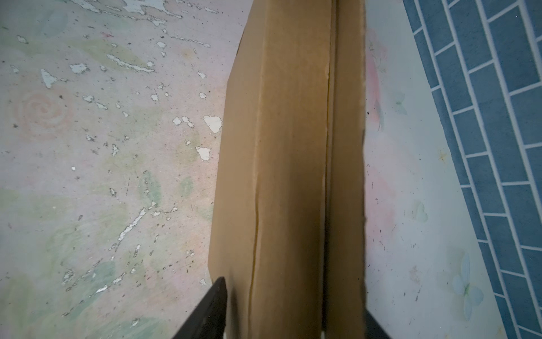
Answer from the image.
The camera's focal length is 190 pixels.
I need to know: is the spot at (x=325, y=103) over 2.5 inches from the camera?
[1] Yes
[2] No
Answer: [1]
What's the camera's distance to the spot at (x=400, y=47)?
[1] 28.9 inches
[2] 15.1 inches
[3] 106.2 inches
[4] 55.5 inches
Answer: [2]
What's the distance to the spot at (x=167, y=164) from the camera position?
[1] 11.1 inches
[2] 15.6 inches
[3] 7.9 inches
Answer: [3]
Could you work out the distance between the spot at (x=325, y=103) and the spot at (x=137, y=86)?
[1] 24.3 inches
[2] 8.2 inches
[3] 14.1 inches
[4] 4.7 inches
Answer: [2]
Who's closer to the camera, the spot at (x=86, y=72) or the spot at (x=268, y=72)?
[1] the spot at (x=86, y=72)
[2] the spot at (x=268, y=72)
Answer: [2]
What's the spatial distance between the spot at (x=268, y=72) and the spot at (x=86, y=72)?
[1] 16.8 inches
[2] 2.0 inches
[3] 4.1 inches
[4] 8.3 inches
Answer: [4]
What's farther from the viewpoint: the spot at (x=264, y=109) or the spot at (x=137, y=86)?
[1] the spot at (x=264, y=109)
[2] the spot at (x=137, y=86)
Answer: [2]
